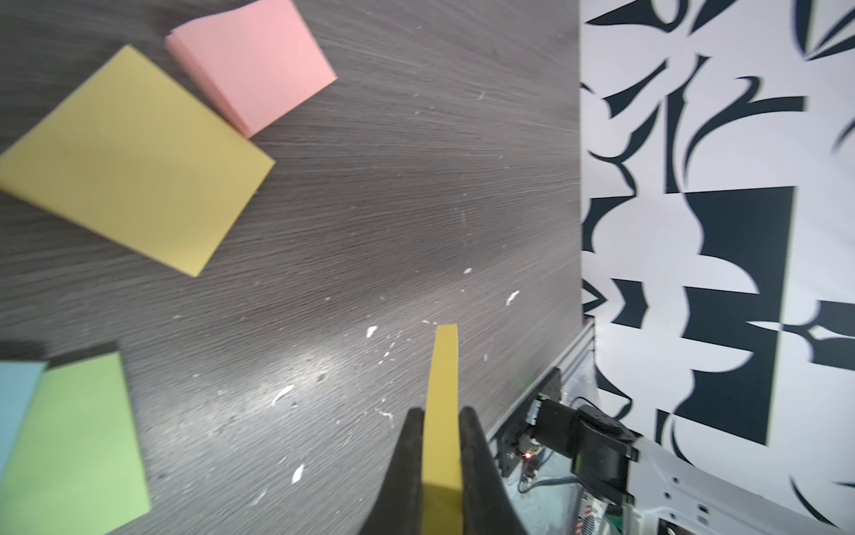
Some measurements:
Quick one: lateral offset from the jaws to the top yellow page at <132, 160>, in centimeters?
14.2 cm to the left
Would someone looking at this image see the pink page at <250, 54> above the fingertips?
yes
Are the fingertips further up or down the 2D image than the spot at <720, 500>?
up
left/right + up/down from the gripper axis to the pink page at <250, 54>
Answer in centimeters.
10.4 cm to the left; 10.7 cm up
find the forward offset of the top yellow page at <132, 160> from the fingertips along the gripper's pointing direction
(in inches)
~3.2 in
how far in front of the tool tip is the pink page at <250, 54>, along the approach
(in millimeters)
~136 mm
